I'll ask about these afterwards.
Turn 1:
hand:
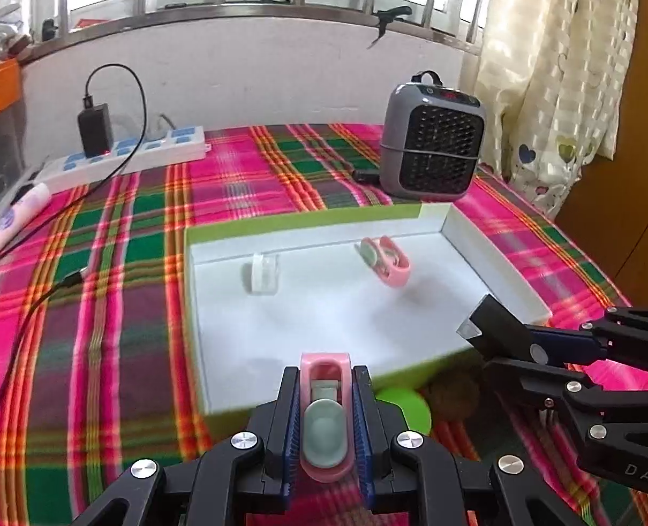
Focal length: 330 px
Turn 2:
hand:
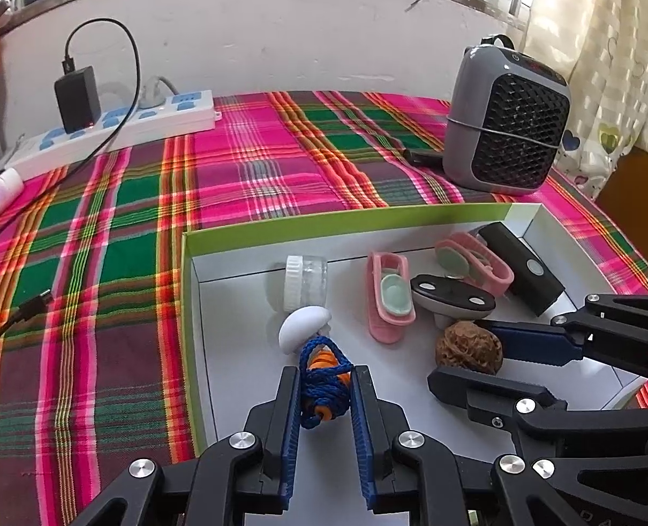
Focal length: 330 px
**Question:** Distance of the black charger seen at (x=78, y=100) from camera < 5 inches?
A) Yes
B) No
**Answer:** B)

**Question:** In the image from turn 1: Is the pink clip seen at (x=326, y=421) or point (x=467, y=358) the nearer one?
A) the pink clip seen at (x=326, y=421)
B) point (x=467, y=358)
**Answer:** A)

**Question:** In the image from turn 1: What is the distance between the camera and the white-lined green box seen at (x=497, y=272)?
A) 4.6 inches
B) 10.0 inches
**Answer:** B)

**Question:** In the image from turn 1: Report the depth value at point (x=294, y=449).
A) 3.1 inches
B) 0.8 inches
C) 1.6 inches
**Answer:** A)

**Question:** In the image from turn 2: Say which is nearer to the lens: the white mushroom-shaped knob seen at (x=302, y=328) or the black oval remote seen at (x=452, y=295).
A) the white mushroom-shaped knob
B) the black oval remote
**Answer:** A)

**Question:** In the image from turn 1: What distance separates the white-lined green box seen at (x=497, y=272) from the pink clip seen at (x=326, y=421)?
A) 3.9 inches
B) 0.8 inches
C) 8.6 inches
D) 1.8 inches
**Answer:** C)

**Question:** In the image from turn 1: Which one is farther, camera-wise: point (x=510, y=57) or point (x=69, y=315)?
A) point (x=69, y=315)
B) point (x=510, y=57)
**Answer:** B)

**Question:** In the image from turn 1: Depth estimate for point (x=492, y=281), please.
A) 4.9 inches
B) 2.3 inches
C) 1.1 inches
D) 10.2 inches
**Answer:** D)

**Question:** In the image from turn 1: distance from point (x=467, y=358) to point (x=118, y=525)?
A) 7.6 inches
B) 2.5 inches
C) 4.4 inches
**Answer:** A)

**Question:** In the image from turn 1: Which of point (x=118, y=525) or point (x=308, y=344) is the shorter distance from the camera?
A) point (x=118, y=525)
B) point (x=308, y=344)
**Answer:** A)

